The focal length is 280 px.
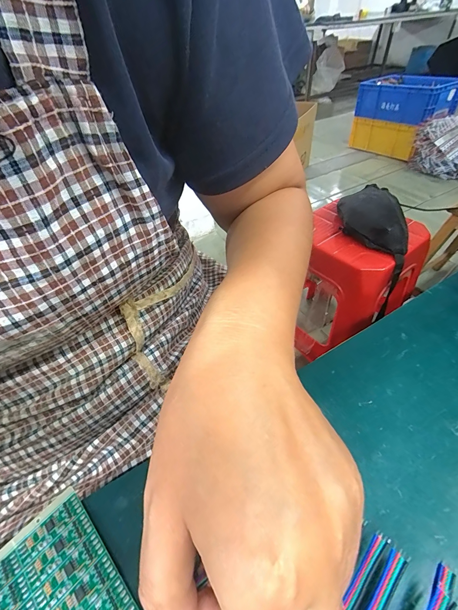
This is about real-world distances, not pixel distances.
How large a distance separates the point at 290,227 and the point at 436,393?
153 millimetres

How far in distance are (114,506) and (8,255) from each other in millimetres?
141

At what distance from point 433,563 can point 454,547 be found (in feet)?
0.04

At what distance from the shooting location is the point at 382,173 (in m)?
2.22

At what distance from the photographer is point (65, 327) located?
0.551ft

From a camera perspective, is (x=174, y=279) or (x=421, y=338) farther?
(x=174, y=279)

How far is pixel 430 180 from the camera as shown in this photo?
1961 mm

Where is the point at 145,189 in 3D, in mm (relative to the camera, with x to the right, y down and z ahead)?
(-44, -62, 149)

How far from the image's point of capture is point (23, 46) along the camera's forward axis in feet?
0.34

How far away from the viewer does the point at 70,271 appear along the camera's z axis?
142 millimetres

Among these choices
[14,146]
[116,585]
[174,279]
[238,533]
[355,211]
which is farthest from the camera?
[355,211]

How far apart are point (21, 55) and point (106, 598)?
0.23 m

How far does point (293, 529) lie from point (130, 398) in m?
0.18

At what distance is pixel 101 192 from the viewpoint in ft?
0.45

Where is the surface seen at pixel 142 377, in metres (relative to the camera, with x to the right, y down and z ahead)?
(-0.072, 0.060, 0.231)

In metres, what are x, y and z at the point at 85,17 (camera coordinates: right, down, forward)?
(-0.055, -0.111, 0.108)

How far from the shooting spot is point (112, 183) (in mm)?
141

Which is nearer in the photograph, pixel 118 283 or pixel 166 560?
pixel 166 560

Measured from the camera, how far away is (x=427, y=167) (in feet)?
6.49

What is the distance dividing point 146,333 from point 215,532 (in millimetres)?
172

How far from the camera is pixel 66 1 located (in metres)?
0.10

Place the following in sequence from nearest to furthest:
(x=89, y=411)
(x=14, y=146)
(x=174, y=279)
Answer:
(x=14, y=146)
(x=89, y=411)
(x=174, y=279)

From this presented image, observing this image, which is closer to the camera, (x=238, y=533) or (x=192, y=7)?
(x=238, y=533)
